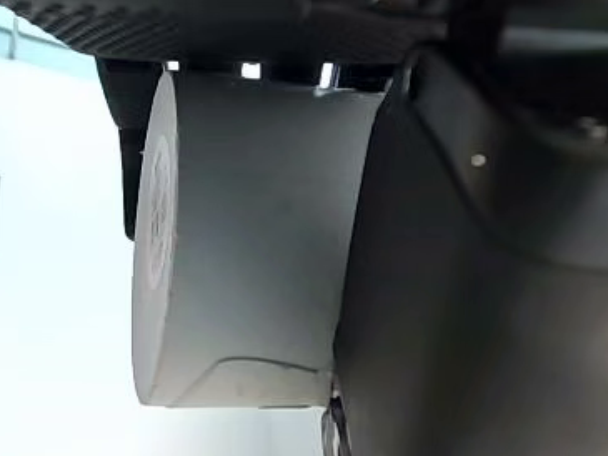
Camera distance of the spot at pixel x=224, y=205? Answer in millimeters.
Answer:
Estimated at 73 mm.
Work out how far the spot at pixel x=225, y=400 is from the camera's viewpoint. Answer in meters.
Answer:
Looks like 0.084 m.
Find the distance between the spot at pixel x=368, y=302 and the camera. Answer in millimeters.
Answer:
About 65 mm from the camera.
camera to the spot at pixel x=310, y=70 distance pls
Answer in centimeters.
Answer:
Somewhere near 9.4 cm.
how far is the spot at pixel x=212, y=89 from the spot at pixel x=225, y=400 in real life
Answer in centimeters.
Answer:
Roughly 5.2 cm in a straight line.
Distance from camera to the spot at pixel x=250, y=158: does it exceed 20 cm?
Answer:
no
